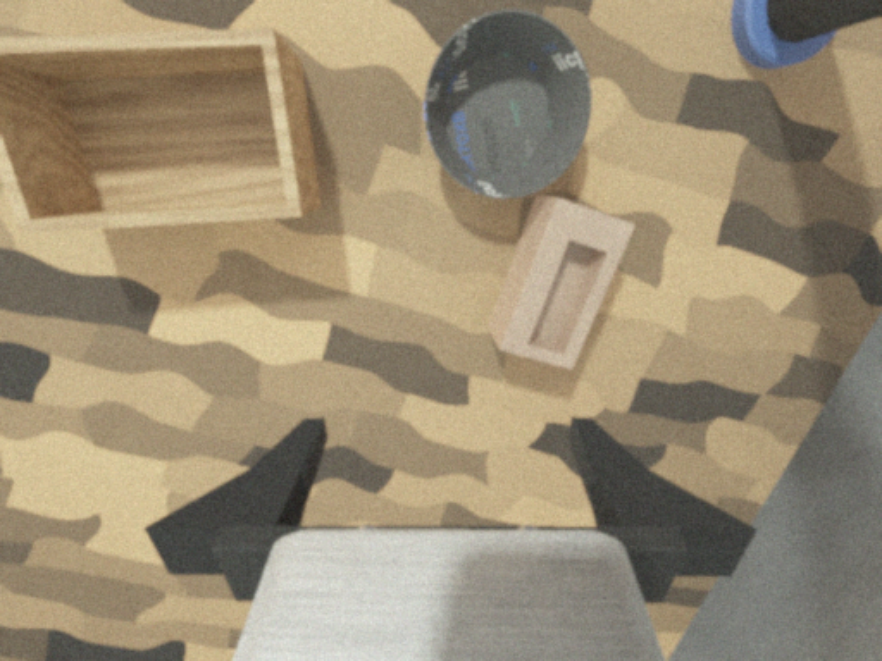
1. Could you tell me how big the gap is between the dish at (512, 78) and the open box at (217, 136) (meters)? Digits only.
0.094
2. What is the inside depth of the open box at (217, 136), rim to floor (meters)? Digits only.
0.077
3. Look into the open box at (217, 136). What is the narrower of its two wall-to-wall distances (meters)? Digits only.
0.099
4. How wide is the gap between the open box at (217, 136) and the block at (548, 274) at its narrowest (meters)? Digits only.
0.184
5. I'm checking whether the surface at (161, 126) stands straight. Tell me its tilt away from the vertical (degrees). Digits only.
90
